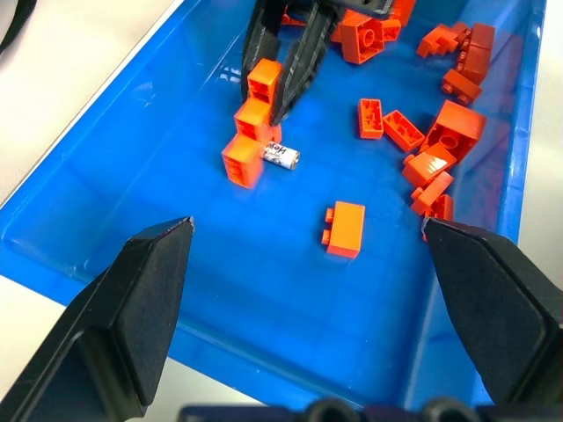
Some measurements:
the battery depth estimate: 23.1 centimetres.
the battery est. width: 1.4 centimetres.
the battery max extent: 2.4 centimetres.
